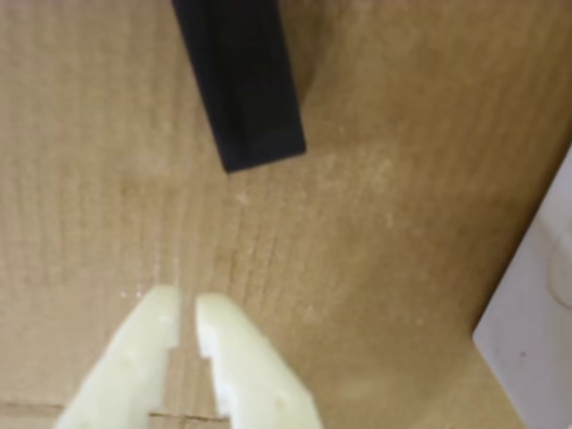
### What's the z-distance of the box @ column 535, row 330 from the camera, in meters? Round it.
0.15m

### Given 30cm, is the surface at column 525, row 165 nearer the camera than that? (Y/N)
Y

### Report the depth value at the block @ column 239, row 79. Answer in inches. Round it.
5in

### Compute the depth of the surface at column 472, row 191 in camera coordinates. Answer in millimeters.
147mm

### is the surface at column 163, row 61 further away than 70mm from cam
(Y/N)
Y

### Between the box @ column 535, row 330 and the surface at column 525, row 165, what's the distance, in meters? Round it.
0.03m

